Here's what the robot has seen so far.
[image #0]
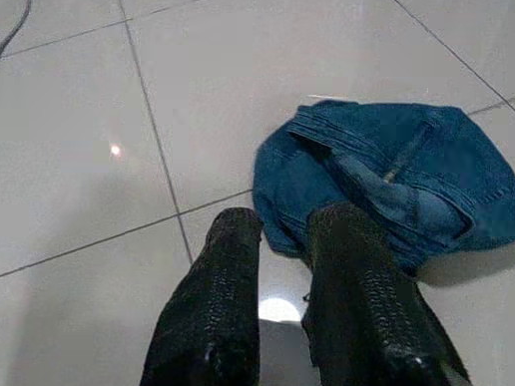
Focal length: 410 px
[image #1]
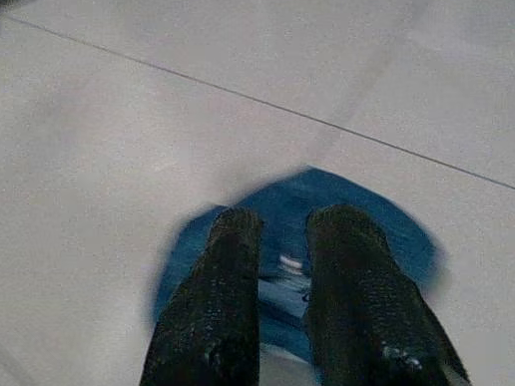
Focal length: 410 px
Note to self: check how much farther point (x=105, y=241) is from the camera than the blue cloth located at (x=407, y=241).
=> 14.1 centimeters
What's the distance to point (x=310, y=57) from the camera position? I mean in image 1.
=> 83.1 centimeters
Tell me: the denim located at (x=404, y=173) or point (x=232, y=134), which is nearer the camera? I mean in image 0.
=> the denim located at (x=404, y=173)
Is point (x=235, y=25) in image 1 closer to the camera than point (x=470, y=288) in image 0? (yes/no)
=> no
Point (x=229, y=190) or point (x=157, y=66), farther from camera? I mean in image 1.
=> point (x=157, y=66)
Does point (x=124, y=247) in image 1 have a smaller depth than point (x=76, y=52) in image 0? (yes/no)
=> yes
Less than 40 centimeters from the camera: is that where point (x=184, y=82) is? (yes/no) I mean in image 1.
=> no
